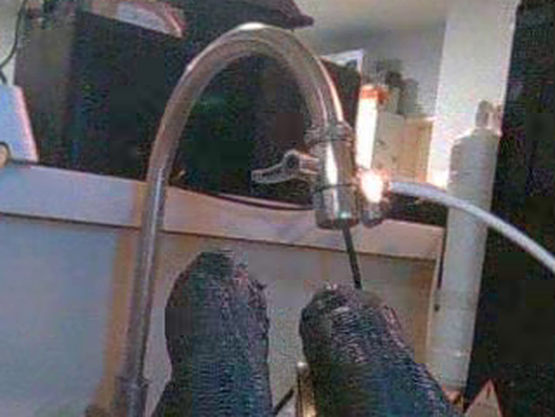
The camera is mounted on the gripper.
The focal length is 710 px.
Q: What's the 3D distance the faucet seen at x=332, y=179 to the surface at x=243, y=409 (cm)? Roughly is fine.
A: Roughly 30 centimeters in a straight line.
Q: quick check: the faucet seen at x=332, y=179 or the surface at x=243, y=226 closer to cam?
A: The faucet seen at x=332, y=179.
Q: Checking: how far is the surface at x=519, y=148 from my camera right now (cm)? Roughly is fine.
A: Maybe 62 centimeters.
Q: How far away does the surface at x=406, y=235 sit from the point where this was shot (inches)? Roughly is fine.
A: 29 inches or so.
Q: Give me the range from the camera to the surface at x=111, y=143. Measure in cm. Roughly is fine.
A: The depth is 62 centimeters.
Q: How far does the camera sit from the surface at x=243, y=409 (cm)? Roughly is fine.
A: It's 7 centimeters away.
